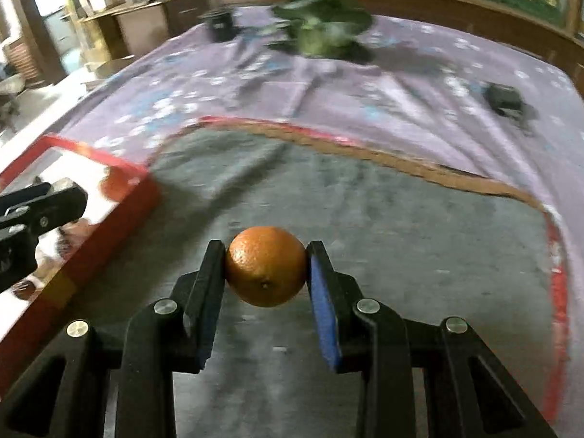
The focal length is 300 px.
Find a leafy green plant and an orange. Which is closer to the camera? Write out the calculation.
Leafy green plant: pixel (323, 24), depth ≈ 36.6 cm
Orange: pixel (264, 257), depth ≈ 10.8 cm
Depths: 10.8 < 36.6
Answer: orange
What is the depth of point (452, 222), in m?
0.19
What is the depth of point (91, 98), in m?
0.45
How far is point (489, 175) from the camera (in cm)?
21.7
